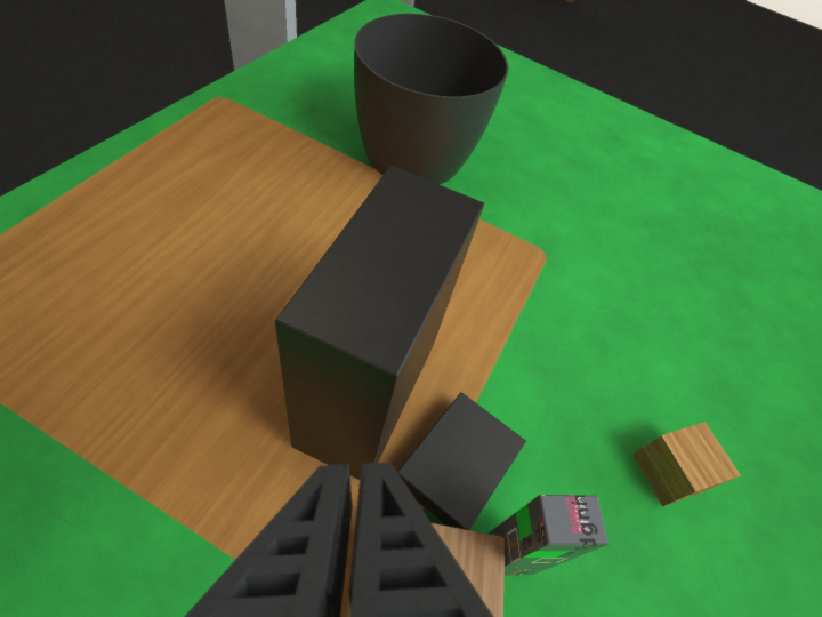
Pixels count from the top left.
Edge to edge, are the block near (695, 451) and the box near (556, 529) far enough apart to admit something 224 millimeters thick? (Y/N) N.
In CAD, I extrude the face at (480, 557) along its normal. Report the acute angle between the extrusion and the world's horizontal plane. 90 deg.
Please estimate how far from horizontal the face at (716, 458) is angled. 0 deg.
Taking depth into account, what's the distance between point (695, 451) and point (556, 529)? 175 millimeters.
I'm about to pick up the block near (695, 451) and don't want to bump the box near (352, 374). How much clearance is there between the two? 180 millimeters.
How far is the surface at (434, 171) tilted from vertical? 15 deg.
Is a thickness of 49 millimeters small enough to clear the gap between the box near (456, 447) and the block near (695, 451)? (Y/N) Y.
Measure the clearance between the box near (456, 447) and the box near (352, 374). 15 millimeters.
